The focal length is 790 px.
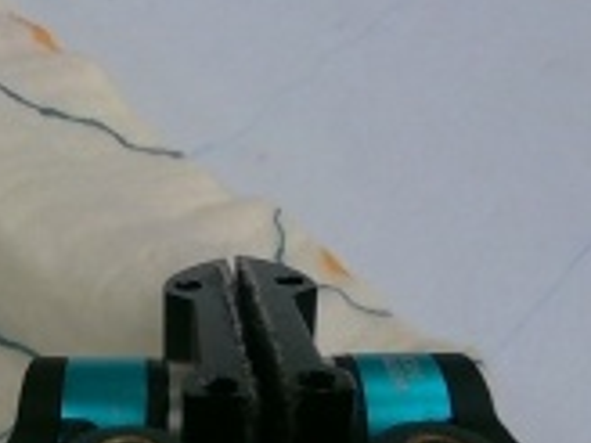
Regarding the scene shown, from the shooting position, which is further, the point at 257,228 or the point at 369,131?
the point at 369,131

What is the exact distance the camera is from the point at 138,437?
71mm

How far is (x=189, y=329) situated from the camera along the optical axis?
0.095 metres

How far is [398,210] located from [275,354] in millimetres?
94

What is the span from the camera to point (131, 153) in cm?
15.1

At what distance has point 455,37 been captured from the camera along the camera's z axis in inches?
8.01

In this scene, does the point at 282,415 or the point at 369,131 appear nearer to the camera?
the point at 282,415

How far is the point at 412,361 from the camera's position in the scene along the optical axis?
8.7 cm

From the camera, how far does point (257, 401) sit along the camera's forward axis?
0.088 metres

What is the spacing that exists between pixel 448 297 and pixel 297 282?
0.228ft

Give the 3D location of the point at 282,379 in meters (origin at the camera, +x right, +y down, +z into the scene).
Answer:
(-0.001, 0.016, 0.079)

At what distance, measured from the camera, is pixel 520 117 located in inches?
7.66

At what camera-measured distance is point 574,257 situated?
0.177 metres

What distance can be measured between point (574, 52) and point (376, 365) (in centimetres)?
14.6

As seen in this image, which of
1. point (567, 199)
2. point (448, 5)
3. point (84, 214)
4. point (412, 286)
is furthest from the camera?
point (448, 5)

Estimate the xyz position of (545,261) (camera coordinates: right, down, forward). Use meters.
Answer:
(0.051, 0.009, 0.175)

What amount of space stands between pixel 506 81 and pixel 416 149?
0.106ft

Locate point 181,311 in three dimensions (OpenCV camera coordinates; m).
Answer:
(-0.014, 0.011, 0.096)

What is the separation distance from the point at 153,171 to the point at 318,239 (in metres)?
0.038

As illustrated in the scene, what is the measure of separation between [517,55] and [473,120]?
25mm

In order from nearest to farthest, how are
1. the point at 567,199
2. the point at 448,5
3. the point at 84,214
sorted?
1. the point at 84,214
2. the point at 567,199
3. the point at 448,5

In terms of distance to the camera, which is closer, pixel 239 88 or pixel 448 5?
pixel 239 88

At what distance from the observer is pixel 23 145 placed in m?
0.147
